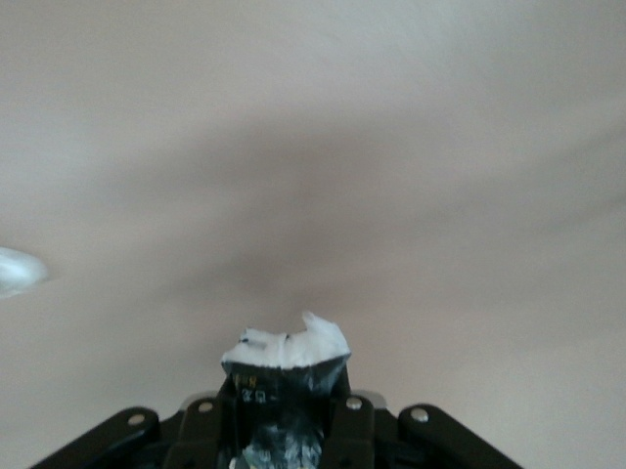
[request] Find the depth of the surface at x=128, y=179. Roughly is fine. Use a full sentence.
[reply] Judging by eye, the surface at x=128, y=179 is 24 centimeters from the camera.
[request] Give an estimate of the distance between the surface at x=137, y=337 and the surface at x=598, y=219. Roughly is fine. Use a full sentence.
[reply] Taking depth into account, the surface at x=137, y=337 and the surface at x=598, y=219 are 33 centimeters apart.
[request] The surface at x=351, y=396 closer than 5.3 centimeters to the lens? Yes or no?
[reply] no
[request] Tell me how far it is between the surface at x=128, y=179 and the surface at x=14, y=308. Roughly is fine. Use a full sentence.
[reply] The direct distance between the surface at x=128, y=179 and the surface at x=14, y=308 works out to 15 centimeters.
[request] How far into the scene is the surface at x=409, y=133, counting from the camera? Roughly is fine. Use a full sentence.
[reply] The surface at x=409, y=133 lies at roughly 22 centimeters from the camera.
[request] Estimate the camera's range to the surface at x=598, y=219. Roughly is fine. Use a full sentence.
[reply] Judging by eye, the surface at x=598, y=219 is 23 centimeters from the camera.
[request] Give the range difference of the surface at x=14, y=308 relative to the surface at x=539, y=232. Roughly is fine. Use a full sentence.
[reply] The depth of the surface at x=14, y=308 exceeds that of the surface at x=539, y=232 by 5 centimeters.
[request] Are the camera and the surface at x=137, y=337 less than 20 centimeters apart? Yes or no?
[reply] no
